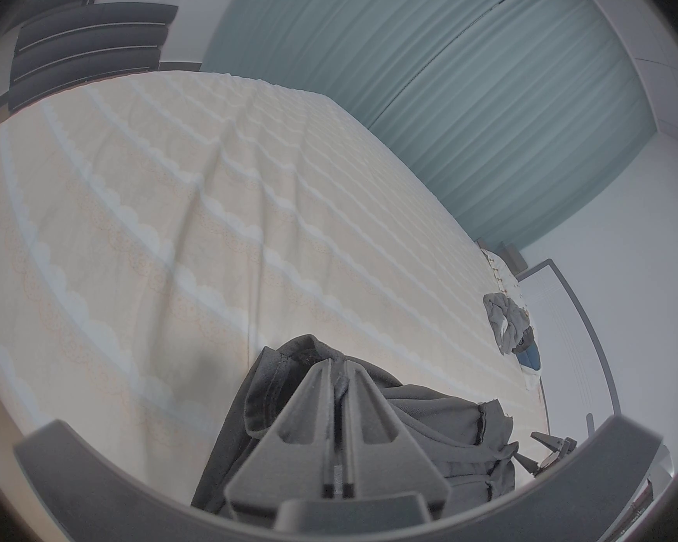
Tell me the distance from the viewpoint to the spot at [511, 238]. Report lengths in cm. Answer in JSON.
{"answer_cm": 148.2}
Find the distance between the spot at [301, 199] and the spot at [504, 218]. Report lengths in cm. Answer in JSON.
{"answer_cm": 187.0}
Need the camera-distance difference: the spot at [257, 140] minus the spot at [338, 332]. Report lengths in cm. Answer in JSON.
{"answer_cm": 7.4}
